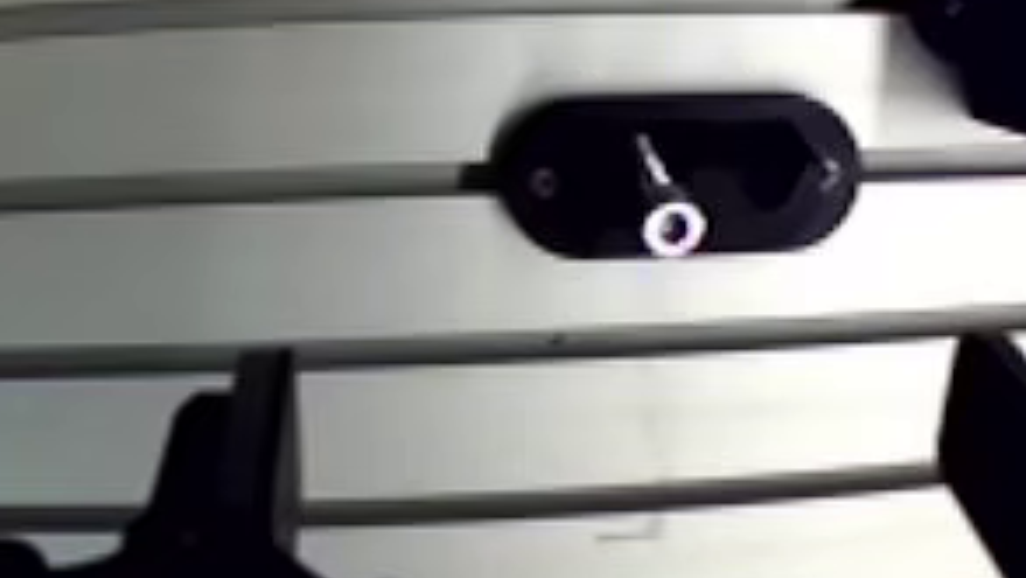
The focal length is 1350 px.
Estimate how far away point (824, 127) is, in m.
0.371
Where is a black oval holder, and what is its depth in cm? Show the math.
Pixel: (681, 176)
Opposite edges: (470, 175), (863, 175)
Apparent span = 863 − 470 = 393 px
True span ≈ 11.4 cm
Depth = focal length × true span ÷ apparent span = 1350 × 11.4 ÷ 393 = 39.2 cm
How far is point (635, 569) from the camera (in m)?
0.405
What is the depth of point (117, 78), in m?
0.374
